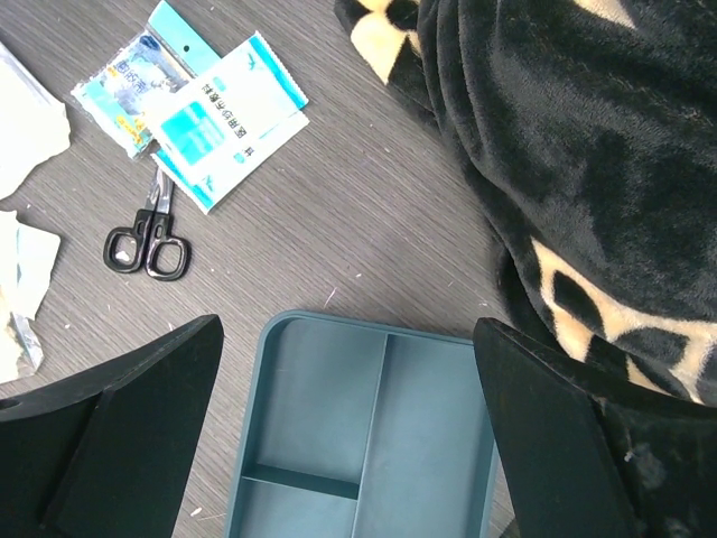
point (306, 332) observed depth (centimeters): 30
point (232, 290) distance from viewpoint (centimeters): 31
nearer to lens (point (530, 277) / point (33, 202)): point (530, 277)
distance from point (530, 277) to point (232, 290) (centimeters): 20
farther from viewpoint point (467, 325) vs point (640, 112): point (467, 325)
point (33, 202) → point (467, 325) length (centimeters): 33
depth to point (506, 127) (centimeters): 22
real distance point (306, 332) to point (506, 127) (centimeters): 18
